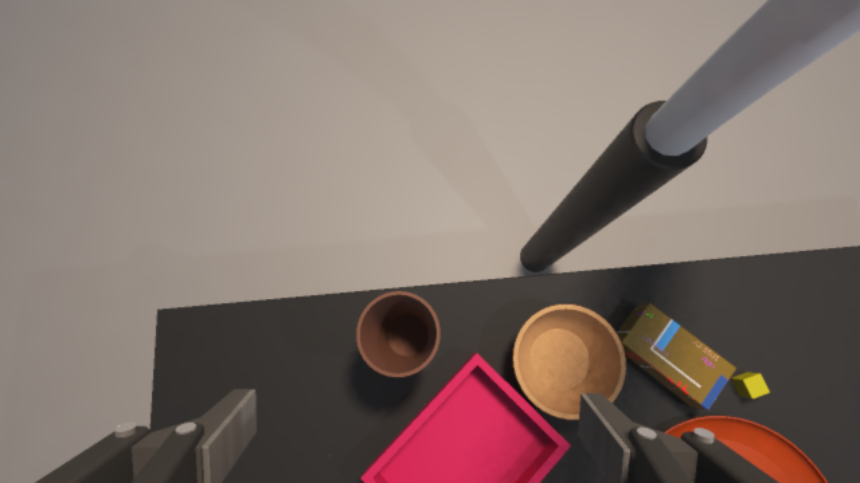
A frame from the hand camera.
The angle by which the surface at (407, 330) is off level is 0 deg.
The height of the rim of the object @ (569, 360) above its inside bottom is 3.6 centimeters.
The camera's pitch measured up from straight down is 13 deg.
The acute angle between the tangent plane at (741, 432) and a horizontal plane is 18 deg.
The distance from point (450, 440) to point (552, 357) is 13.9 centimeters.
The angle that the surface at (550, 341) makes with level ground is 0 deg.
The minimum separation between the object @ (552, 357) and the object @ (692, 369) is 0.7 centimeters.
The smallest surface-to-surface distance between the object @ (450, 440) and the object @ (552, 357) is 0.5 centimeters.
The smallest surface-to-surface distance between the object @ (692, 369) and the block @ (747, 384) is 1.7 centimeters.
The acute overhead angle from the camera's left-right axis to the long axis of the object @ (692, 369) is 40 deg.
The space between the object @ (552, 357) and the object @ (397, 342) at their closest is 8.0 centimeters.
